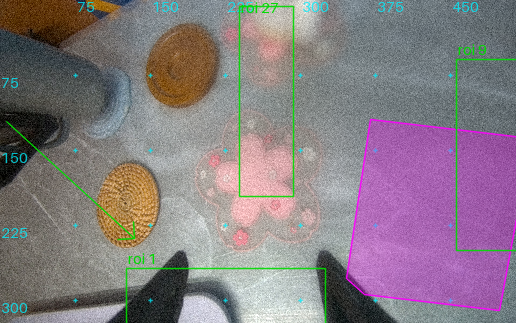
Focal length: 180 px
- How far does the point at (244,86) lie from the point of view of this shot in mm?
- 230 millimetres
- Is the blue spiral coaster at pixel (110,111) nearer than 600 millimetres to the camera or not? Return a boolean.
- True
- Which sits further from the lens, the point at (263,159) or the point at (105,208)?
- The point at (105,208)
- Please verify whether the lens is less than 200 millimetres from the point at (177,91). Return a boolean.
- False
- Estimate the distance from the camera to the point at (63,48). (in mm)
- 335 millimetres
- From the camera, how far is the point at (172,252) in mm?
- 233 millimetres
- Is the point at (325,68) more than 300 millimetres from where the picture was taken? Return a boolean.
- False
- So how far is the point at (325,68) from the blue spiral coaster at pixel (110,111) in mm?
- 308 millimetres
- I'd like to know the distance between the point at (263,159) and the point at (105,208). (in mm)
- 239 millimetres
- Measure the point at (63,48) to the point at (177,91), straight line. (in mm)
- 286 millimetres
